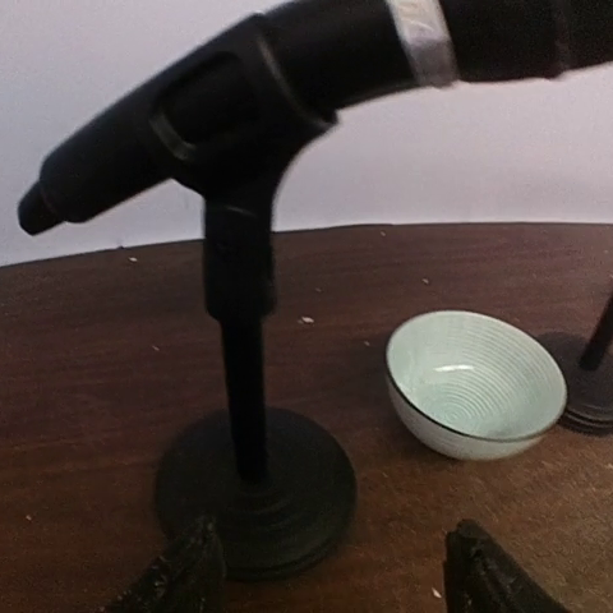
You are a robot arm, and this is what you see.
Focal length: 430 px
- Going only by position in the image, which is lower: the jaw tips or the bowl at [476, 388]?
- The jaw tips are lower in the image.
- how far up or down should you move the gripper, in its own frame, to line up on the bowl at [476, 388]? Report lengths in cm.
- It's 6.9 centimeters down.
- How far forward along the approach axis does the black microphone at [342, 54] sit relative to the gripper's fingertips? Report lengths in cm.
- Approx. 3.7 centimeters.
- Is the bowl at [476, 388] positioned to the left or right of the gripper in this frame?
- Going by the photo, right.
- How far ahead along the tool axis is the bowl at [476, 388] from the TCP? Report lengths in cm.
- Estimated 16.9 centimeters.
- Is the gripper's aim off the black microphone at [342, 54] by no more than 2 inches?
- No.
